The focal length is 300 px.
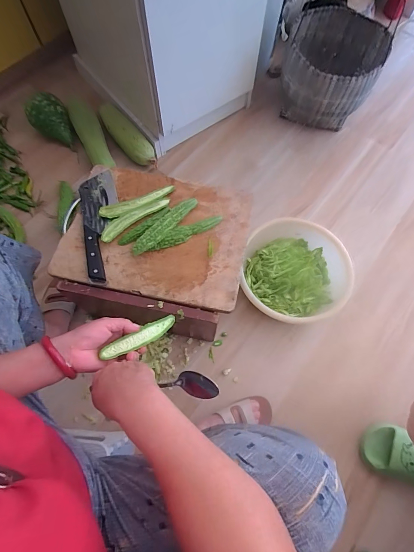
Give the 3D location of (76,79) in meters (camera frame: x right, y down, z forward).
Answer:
(-0.496, -0.749, 1.134)

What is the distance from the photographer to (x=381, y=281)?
2.821 ft

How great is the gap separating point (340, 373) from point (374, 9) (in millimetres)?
1483

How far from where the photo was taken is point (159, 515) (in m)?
0.34

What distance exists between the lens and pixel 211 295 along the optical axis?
596 mm

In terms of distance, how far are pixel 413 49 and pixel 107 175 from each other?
1.37m

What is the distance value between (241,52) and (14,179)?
2.708 ft

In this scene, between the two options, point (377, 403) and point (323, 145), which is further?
point (323, 145)

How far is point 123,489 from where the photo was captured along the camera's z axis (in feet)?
1.26

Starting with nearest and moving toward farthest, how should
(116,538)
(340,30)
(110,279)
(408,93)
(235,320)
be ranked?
(116,538)
(110,279)
(235,320)
(340,30)
(408,93)

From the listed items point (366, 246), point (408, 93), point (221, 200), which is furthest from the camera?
point (408, 93)

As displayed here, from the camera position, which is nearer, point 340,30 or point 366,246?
point 366,246

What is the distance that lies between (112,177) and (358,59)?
951mm

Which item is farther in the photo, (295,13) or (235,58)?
(295,13)

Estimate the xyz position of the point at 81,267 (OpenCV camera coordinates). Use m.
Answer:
(-0.259, -0.018, 0.616)

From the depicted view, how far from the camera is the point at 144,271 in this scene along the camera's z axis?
0.62 m

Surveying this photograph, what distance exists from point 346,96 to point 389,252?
0.49 m

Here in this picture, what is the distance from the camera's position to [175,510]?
27.0 cm

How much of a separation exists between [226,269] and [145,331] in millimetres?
224

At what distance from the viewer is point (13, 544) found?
0.645ft

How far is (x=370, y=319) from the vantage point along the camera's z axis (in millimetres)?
822

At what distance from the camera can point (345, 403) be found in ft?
2.47

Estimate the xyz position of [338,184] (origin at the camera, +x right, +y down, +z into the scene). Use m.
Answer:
(0.446, -0.309, 1.006)
